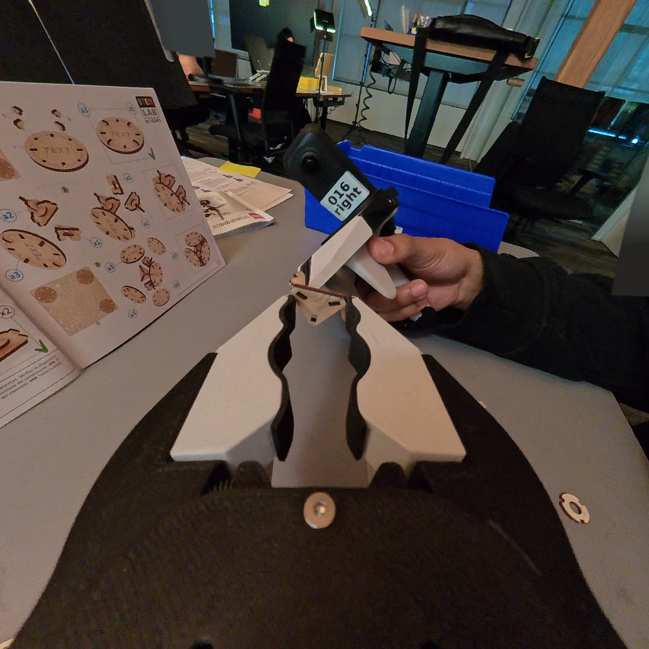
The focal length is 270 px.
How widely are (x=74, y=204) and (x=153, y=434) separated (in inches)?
8.57

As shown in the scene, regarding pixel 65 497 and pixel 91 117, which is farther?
pixel 91 117

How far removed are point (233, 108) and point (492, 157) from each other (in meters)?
1.98

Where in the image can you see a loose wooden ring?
[574, 507]

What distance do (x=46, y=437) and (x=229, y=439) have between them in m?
0.19

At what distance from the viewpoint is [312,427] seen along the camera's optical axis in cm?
20.3

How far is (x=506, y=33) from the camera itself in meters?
1.05

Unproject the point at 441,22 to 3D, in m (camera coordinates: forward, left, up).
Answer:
(1.079, -0.465, 1.197)

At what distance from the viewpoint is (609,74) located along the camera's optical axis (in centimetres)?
381.9

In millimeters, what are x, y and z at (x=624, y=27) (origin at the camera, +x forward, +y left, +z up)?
(3614, -3982, 3941)

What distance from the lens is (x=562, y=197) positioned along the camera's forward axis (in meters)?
1.82

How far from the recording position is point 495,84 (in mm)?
4759

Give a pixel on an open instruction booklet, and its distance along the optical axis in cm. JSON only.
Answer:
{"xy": [88, 210], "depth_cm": 20.2}

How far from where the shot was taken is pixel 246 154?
2.23m

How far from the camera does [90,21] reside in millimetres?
211

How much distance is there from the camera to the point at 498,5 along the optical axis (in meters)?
4.52

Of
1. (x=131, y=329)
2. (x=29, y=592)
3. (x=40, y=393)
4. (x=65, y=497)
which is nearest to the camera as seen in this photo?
(x=29, y=592)

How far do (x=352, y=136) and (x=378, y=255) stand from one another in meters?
5.55

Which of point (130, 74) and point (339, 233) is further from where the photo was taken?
point (130, 74)
